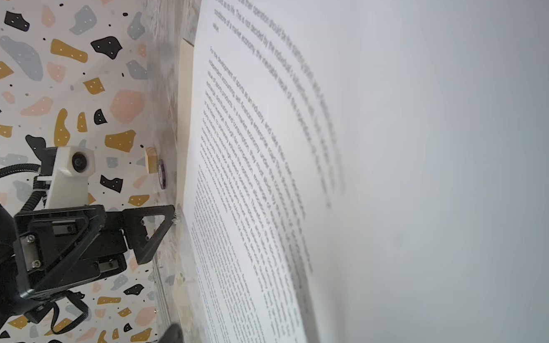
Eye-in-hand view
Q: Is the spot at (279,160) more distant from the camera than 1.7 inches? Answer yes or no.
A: yes
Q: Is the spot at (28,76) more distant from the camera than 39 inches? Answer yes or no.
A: no
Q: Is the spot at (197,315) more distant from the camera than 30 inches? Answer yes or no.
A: no
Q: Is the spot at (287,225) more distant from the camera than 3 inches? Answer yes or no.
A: yes
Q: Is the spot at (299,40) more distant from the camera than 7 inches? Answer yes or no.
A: no
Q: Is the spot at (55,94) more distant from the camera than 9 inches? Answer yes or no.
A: yes
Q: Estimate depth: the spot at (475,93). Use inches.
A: 2.1 inches
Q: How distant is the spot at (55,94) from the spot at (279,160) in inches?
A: 19.5 inches
